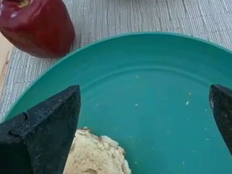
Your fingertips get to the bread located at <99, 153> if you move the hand 31 mm left, 72 mm down and 34 mm forward.
